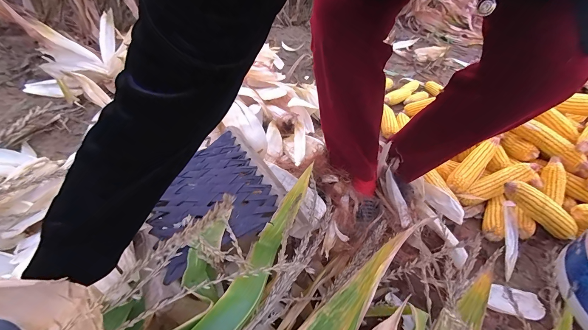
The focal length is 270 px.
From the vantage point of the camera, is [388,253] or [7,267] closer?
[388,253]

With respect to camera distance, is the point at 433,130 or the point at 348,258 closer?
the point at 348,258

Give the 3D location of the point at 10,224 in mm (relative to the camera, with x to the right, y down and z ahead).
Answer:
(-503, 105, 479)

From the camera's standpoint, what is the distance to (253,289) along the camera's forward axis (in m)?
0.305

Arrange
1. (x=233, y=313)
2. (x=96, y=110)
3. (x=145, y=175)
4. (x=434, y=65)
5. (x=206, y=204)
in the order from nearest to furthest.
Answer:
(x=145, y=175) < (x=233, y=313) < (x=206, y=204) < (x=96, y=110) < (x=434, y=65)

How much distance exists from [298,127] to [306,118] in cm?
16.6

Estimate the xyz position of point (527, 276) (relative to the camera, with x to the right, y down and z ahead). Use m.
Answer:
(0.513, 0.245, 0.593)

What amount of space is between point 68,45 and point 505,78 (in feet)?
3.851

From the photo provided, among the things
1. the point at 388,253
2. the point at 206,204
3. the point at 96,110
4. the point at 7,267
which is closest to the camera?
the point at 388,253

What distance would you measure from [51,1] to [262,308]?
4.772 feet

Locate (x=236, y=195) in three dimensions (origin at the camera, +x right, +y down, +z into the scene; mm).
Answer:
(-87, 45, 403)

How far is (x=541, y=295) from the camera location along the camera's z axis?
541 mm

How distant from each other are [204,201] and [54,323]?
0.636ft

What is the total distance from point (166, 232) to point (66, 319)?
120mm

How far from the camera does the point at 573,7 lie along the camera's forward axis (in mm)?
374

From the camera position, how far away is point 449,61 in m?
1.886

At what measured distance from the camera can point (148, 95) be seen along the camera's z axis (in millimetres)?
207

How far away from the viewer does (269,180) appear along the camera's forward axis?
0.427 meters

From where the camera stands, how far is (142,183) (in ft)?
0.852

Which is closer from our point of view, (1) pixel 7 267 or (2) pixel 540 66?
(2) pixel 540 66

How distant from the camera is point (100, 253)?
0.301 m

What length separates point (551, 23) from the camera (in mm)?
392

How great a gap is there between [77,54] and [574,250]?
139.4 cm
